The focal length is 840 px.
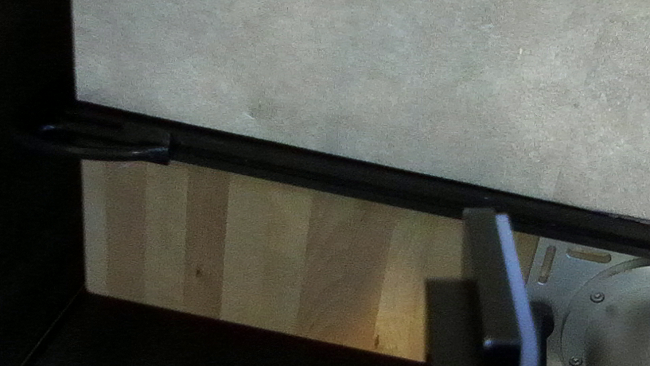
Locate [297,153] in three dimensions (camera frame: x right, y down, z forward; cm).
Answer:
(-1.6, -1.8, 52.8)

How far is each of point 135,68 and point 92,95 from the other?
0.036 metres

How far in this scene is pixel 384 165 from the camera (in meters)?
0.522

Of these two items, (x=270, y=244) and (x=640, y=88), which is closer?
(x=640, y=88)

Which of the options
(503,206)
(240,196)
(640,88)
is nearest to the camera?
(640,88)

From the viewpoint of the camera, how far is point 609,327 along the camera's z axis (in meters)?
0.505

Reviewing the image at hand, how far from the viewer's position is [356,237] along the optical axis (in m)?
0.562

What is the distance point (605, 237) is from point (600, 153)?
54 millimetres

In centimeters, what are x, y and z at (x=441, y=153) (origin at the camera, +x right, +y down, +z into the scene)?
(7.2, -1.8, 51.1)

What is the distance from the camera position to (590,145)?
1.599 feet

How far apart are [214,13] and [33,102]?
13.7 cm

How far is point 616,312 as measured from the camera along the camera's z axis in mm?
508

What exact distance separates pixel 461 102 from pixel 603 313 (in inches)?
6.56

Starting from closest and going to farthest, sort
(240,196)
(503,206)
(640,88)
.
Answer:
(640,88) → (503,206) → (240,196)

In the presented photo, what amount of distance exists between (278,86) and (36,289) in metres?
0.518

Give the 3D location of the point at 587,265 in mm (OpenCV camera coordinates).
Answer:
(170, 53, 526)

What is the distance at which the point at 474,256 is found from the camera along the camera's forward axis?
126mm

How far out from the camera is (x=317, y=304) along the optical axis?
1.951ft

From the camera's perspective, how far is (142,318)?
1016 mm

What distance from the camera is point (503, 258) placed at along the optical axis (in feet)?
0.409

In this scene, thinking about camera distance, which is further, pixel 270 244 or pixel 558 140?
pixel 270 244

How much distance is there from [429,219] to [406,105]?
84mm
